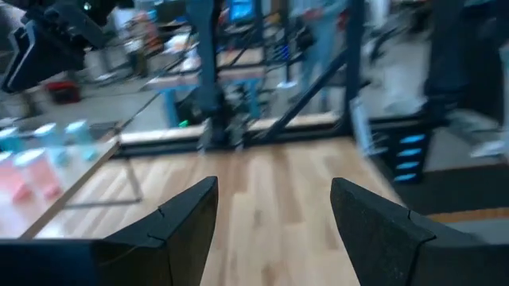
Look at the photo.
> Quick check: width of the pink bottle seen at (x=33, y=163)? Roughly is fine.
Somewhere near 2 in.
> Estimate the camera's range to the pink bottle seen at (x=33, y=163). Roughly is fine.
Around 15 in.
